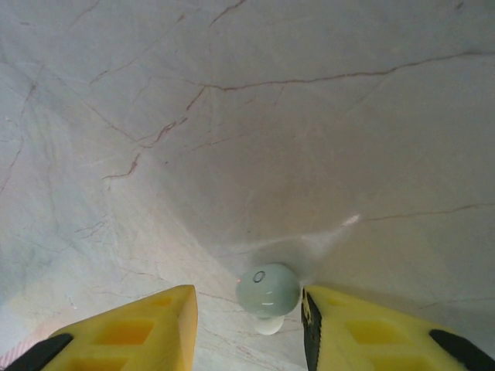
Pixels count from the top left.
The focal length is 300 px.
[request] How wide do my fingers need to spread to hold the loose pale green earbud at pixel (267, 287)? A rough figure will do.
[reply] 2 cm.
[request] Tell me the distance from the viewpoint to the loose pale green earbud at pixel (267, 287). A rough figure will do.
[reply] 9 cm.
